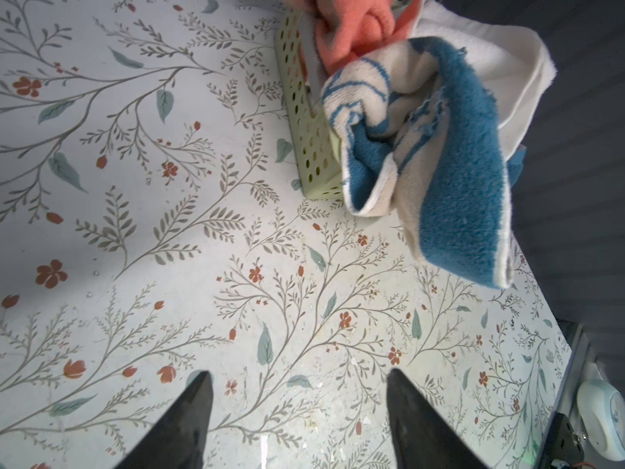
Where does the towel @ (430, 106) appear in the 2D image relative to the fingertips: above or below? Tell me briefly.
The towel @ (430, 106) appears above the fingertips in the 2D image.

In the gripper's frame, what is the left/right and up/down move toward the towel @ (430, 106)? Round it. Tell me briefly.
Correction is 9 centimetres right and 8 centimetres up.

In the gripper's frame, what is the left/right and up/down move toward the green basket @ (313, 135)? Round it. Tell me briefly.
Correction is 2 centimetres right and 5 centimetres up.

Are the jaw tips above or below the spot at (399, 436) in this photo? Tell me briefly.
In the photo, the jaw tips are above the spot at (399, 436).

